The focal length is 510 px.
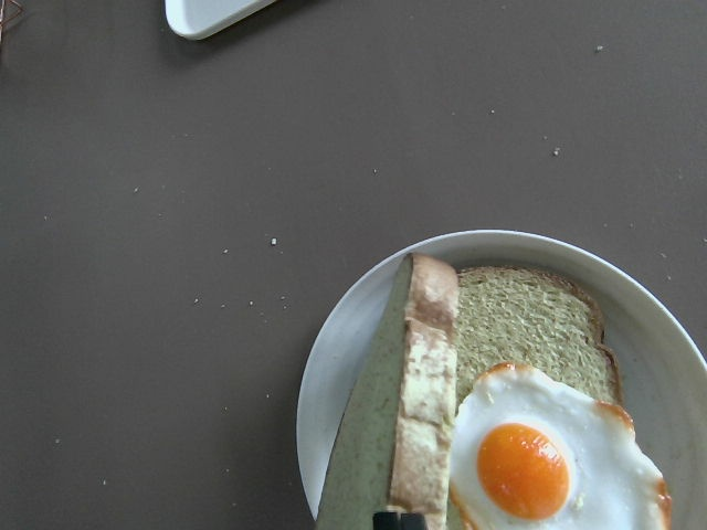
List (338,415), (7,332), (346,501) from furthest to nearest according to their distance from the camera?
(7,332), (338,415), (346,501)

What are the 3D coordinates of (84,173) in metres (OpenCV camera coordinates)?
(-0.231, -0.077, 0.437)

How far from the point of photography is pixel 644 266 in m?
0.245

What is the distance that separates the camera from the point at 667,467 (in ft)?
0.739

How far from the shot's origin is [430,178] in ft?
0.980

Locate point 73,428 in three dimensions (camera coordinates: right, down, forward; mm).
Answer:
(-220, 129, 398)

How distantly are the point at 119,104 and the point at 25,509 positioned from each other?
0.340m

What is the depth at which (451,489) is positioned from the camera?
0.237 metres

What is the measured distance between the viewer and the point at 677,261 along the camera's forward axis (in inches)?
9.41

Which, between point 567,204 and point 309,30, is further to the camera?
point 309,30

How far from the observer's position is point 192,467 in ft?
1.126

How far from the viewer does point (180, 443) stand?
0.351m

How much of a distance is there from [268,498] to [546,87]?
290 millimetres

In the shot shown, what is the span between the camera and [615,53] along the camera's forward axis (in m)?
0.264

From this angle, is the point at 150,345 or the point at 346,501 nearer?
the point at 346,501

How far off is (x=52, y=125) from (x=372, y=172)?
13.10 inches

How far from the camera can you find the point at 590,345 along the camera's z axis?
0.230 metres

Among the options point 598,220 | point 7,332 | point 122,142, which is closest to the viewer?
point 598,220

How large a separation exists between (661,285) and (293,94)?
25.1 cm

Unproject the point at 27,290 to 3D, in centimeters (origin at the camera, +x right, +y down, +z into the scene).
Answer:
(-28.8, 2.4, 44.8)

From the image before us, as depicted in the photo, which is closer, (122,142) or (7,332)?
(122,142)

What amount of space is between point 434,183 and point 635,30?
127 millimetres

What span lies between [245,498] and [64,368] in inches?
7.84
